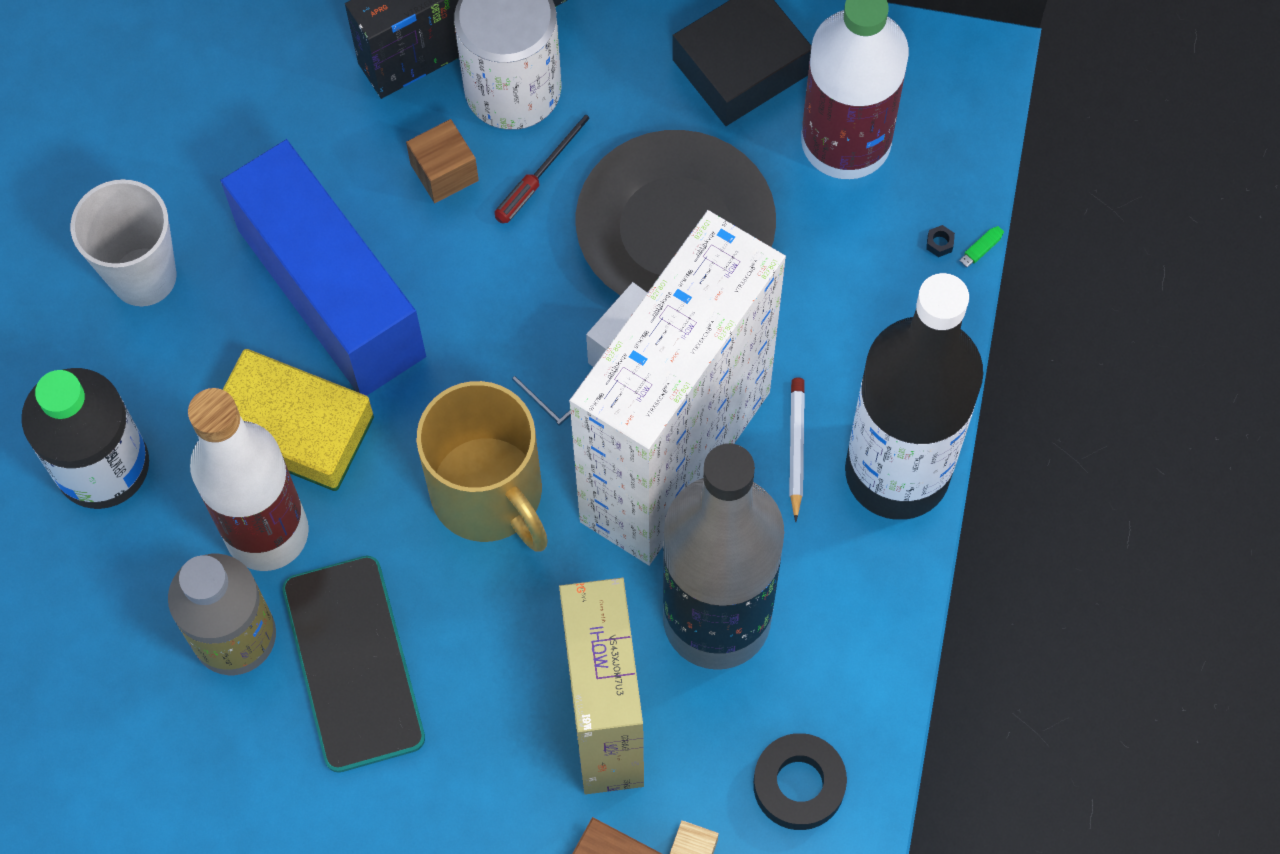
How far away does the plug at x=982, y=246 sit from the point where this was shot? I need it in meters. Just the number.
Answer: 1.82
So is the box at x=603, y=685 further from the camera than 1 meter, would you say?
Answer: yes
Can you tell how far the bottle at x=721, y=563 is from the camera? I need it in meters. Just the number.
Answer: 1.52
what's the real distance the bottle at x=721, y=563 to the plug at x=982, y=246
I need it in meters. Just the number.
Answer: 0.42
Is the spot at x=928, y=782 nearer to the camera than the spot at x=778, y=793, or the other way round?
Answer: spot at x=778, y=793
For this image, determine the depth of the spot at x=593, y=224. I need it in meters. Just the number.
Answer: 1.82
